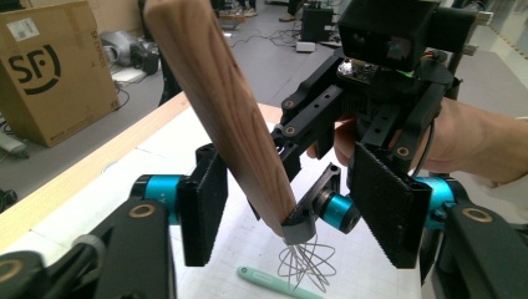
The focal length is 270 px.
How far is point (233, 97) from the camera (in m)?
0.09
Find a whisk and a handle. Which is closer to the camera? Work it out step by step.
Whisk: at (298, 268), depth ≈ 34.3 cm
Handle: at (253, 171), depth ≈ 10.2 cm
Comparison: 10.2 < 34.3
Closer to the camera: handle
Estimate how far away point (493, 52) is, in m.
3.22
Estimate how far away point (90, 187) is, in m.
0.43
